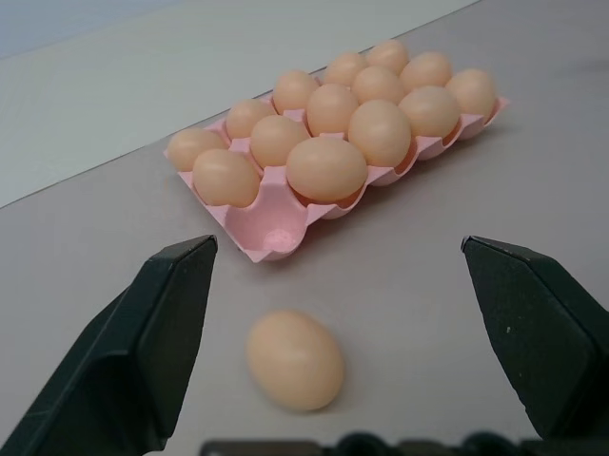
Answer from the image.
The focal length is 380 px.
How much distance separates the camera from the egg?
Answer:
154 millimeters
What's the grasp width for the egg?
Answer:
38 millimeters
